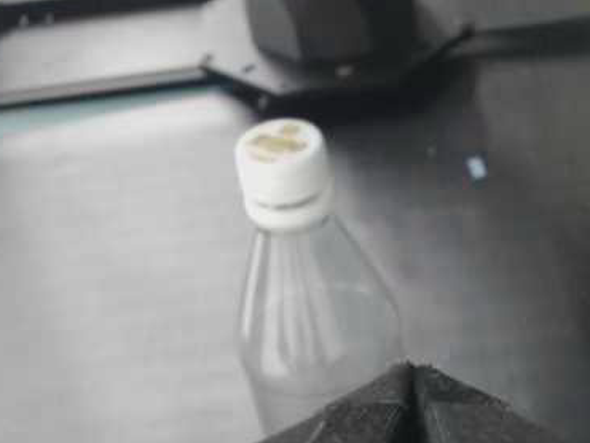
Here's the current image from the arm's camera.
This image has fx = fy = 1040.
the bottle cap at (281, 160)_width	3cm.
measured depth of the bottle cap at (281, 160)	35cm.
